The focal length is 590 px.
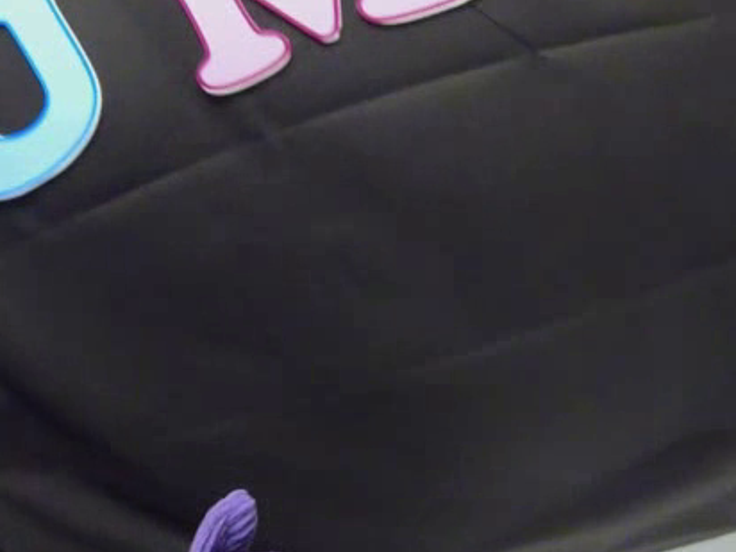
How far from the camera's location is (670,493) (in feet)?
2.791

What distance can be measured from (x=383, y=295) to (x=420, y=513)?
16.50 inches

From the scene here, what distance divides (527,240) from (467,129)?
161mm

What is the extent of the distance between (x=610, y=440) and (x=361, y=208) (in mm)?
539

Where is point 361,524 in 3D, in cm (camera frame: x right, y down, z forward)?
(0.7, 43.9, 82.6)

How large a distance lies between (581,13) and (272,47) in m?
0.358

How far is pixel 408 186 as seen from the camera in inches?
24.92

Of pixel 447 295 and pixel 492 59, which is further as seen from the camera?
pixel 447 295

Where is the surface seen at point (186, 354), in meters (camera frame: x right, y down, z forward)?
(-0.230, 0.114, 0.696)

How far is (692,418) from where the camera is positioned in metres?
0.786

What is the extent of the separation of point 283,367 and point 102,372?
254 mm

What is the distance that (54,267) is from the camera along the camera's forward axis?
64.9 centimetres

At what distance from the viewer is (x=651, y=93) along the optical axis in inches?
23.65

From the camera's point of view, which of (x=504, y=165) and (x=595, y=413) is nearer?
(x=504, y=165)

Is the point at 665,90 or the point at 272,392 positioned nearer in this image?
the point at 665,90

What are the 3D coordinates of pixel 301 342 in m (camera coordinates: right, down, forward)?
(-0.081, 0.092, 0.696)

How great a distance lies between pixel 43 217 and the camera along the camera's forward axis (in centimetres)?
62.8

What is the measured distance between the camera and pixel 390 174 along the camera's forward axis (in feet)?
2.054

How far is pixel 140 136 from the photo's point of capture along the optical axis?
1.961 ft

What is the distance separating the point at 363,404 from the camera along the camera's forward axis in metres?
0.738

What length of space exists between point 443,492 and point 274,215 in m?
0.526
